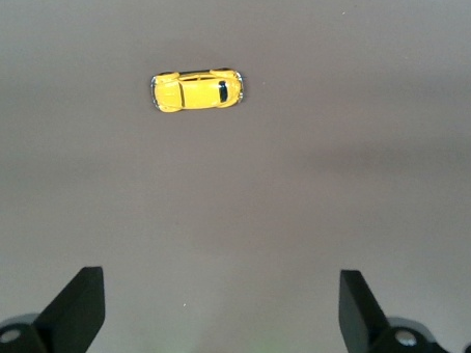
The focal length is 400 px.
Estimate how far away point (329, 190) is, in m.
0.55
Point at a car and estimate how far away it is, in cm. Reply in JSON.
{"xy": [218, 88], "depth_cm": 47.1}
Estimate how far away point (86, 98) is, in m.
0.51
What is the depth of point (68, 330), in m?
0.12
